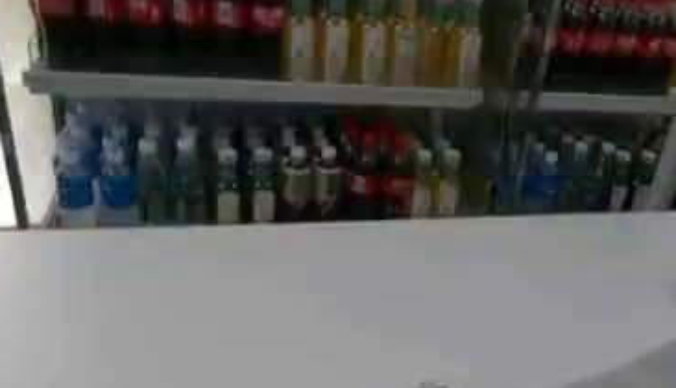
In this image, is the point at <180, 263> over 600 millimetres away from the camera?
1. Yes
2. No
2
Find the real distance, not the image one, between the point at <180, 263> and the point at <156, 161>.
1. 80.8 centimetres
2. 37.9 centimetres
1
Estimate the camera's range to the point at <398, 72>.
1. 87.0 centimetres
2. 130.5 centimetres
2
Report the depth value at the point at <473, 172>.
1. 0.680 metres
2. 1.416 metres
2
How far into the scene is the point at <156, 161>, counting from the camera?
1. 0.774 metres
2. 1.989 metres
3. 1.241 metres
3
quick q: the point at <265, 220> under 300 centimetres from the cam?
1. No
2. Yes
2
